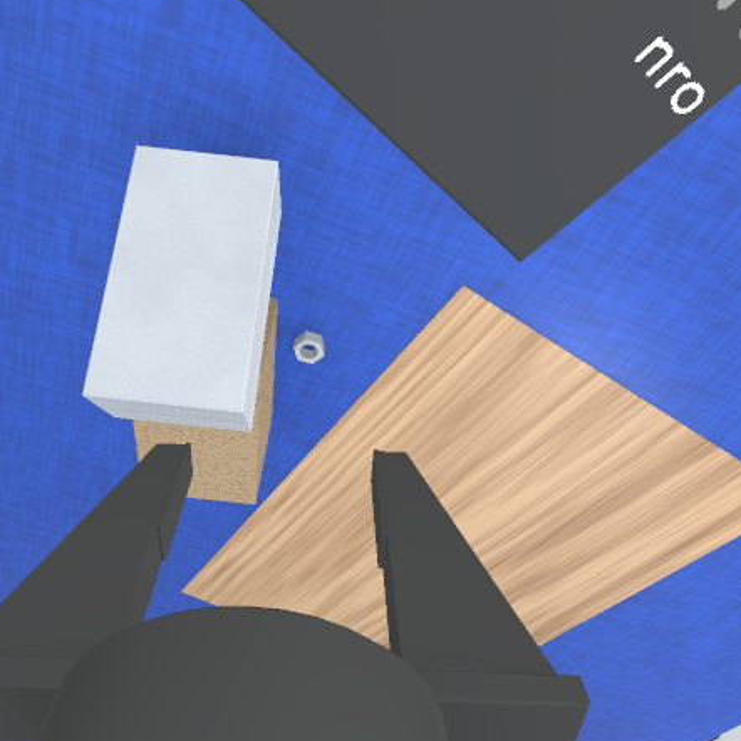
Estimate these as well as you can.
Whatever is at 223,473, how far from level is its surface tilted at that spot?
0 deg
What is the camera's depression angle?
52 deg
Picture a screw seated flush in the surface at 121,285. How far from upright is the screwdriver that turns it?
54 deg
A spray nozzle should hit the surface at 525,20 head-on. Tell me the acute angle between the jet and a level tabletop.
90 deg
